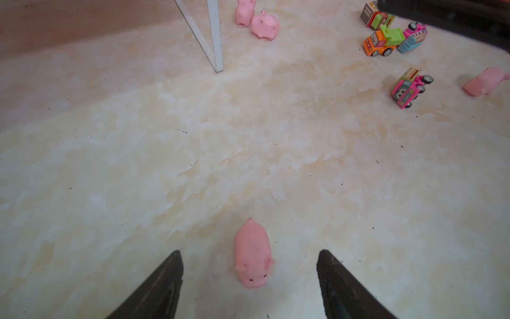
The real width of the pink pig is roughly 1.2 inches.
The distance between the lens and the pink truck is 9.4 inches.
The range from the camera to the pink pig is 5.6 inches.
